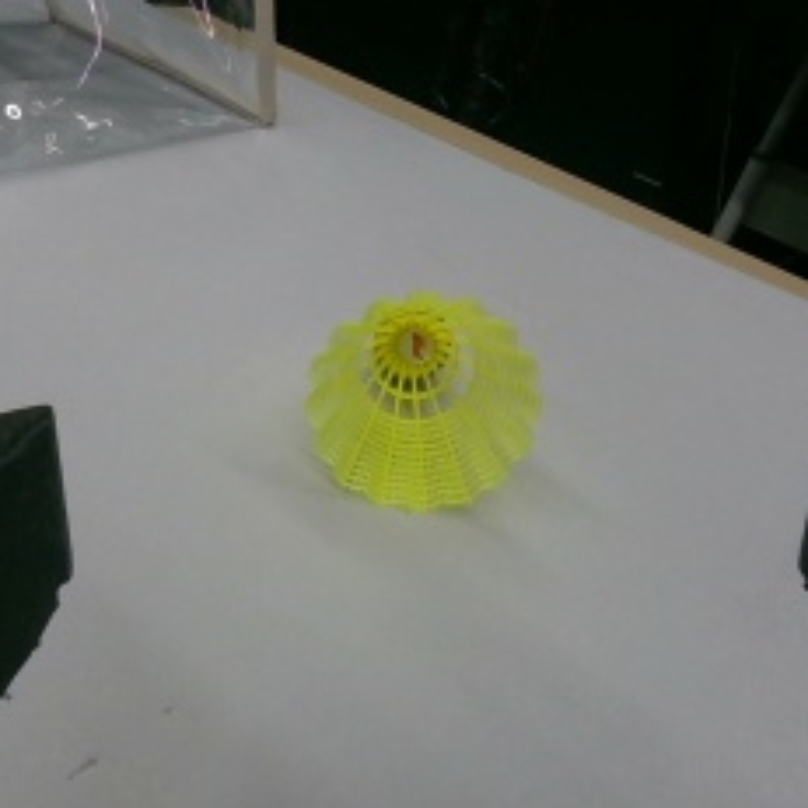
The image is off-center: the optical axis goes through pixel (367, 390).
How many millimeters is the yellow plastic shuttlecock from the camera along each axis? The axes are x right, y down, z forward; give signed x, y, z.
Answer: 18, 2, 238
